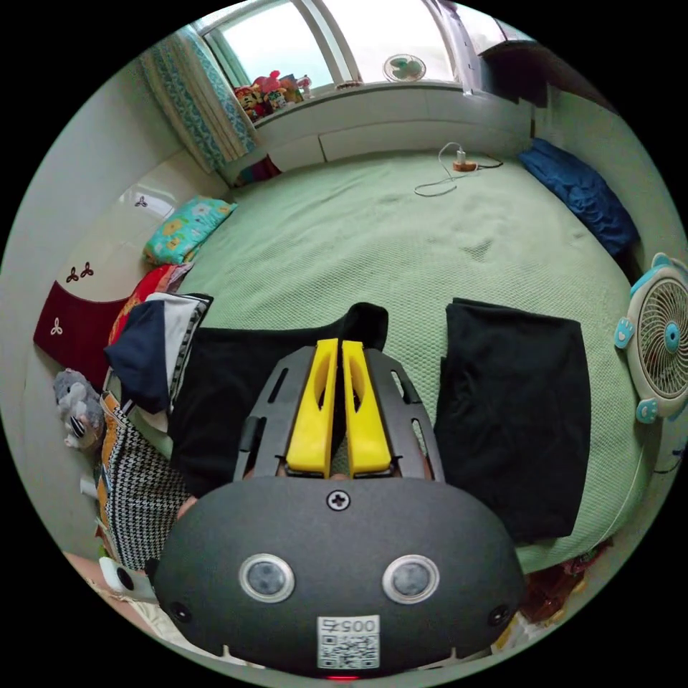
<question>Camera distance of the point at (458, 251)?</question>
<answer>about 0.335m</answer>
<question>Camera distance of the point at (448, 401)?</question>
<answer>about 0.216m</answer>
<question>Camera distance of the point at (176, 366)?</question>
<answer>about 0.389m</answer>
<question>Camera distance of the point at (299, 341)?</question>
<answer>about 0.327m</answer>
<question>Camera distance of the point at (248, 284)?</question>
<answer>about 0.461m</answer>
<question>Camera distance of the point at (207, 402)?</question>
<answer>about 0.333m</answer>
